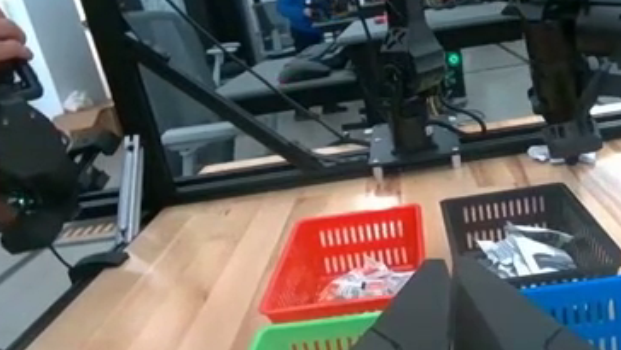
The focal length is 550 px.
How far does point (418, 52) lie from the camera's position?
0.682 metres

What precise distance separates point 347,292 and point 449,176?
31.4cm

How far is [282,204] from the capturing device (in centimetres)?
72.8

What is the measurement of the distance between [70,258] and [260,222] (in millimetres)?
234

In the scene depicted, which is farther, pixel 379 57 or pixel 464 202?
pixel 379 57

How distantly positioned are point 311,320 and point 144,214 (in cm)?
48.8

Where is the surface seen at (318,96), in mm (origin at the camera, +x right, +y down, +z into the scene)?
(22, -170, 1217)

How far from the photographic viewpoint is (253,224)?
0.679 metres

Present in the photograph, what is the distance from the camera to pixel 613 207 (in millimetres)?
514

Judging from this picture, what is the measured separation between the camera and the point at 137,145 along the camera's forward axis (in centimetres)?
75.9

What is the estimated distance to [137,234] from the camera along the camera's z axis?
725 mm

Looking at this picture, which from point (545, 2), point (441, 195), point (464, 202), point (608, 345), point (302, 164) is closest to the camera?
point (608, 345)

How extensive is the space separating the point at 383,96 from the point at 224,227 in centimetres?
26.1

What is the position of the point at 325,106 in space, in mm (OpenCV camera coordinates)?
(37, -149, 1226)

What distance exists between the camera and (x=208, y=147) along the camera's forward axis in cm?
146.0

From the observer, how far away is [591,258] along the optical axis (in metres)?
0.375

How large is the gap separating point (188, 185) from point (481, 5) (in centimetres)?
91.6

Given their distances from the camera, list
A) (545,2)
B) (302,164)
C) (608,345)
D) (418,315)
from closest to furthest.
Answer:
(418,315) < (608,345) < (545,2) < (302,164)

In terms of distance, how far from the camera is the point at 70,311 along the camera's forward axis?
0.569m

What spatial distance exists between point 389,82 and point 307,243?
0.304 metres

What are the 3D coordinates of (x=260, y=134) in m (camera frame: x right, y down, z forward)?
(-0.064, -0.055, 0.767)

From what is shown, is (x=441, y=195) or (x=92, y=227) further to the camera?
(x=92, y=227)

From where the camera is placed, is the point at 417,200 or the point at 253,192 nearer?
the point at 417,200
